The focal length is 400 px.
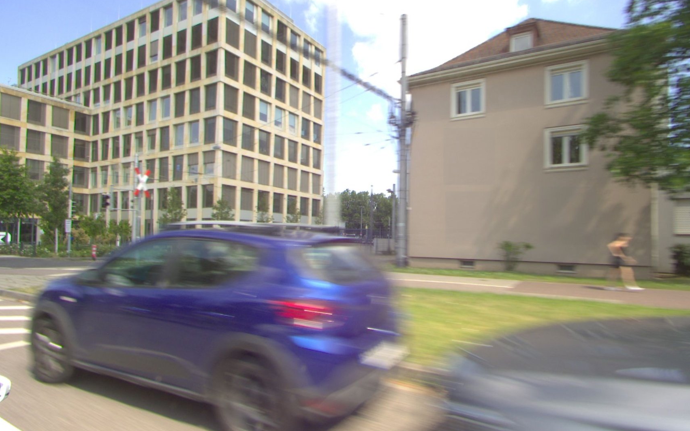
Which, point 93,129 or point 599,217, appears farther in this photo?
point 93,129

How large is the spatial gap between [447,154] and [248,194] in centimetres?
3304

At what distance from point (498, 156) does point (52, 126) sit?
198ft

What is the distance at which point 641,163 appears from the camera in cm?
1251

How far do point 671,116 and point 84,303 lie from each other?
54.3 feet

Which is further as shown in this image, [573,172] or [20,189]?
[20,189]

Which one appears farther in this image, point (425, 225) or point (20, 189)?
point (20, 189)

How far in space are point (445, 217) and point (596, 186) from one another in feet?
23.0

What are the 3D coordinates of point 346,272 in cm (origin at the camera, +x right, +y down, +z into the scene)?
(2, 42, 304)

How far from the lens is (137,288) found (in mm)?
3469

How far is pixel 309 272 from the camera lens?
286 centimetres

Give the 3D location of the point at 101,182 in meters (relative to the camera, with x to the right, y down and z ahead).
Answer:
(-34.80, -4.57, 58.63)

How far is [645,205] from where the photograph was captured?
16283mm

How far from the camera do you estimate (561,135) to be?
18353mm

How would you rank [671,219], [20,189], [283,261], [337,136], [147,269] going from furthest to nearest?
[20,189], [671,219], [337,136], [147,269], [283,261]

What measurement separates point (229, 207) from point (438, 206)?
2538cm

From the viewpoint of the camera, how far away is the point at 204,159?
47.0m

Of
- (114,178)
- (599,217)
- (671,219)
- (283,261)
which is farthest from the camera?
(114,178)

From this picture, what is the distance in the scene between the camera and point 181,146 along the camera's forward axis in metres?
49.7

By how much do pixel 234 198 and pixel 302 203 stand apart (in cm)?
1273

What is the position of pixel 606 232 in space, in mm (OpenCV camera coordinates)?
(11498, 701, 16978)

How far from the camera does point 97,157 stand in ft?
197

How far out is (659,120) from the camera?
13.3 m
